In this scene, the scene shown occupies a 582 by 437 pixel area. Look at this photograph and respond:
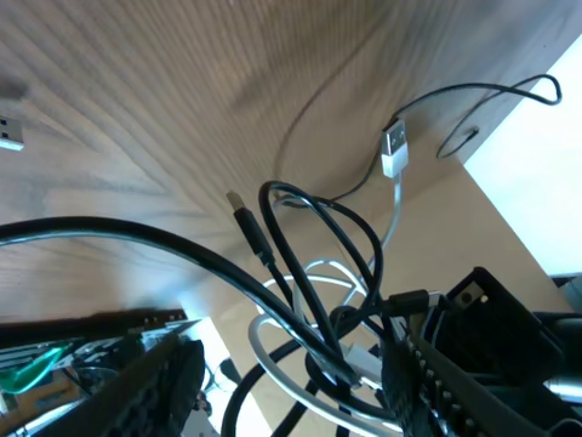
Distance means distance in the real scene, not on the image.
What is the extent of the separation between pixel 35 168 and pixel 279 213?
0.333m

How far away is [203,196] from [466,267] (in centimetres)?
88.9

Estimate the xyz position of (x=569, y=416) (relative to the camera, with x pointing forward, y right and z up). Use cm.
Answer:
(19.3, 13.9, -9.9)

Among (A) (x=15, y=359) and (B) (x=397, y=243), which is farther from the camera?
(B) (x=397, y=243)

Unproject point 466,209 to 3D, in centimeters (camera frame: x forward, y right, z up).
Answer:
(105.1, 47.1, 2.4)

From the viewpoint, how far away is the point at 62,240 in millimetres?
271

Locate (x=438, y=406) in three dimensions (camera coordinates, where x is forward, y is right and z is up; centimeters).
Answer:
(7.6, 2.9, -3.7)

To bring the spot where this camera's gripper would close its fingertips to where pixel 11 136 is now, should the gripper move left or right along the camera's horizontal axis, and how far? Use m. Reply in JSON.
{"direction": "left", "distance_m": 0.106}

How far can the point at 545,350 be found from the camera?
0.200 m

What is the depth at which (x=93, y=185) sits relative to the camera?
234 millimetres

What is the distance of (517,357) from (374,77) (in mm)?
217

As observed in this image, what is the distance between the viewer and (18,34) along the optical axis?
0.134 metres

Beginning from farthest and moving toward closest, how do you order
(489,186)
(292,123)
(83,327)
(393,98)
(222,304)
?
(489,186), (222,304), (83,327), (393,98), (292,123)

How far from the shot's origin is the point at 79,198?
23.8 centimetres

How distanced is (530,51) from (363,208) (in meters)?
0.420

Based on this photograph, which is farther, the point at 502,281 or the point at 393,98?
the point at 502,281

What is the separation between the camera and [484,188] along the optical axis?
1.041 metres

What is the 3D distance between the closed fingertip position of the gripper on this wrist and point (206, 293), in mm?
654

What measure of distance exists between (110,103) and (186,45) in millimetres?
45

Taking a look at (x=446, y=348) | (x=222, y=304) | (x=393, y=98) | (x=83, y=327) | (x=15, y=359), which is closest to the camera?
(x=446, y=348)

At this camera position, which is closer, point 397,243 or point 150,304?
point 150,304

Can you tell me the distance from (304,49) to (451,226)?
92.9 cm

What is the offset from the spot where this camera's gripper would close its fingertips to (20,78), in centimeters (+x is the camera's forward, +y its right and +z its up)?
(5.3, -10.2, 8.7)

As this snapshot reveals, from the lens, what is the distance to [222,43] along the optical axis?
188 millimetres

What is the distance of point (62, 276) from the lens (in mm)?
322

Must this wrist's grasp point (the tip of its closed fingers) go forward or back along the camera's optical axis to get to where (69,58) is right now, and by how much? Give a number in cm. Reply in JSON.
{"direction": "forward", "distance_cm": 5.7}

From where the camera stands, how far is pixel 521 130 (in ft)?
2.531
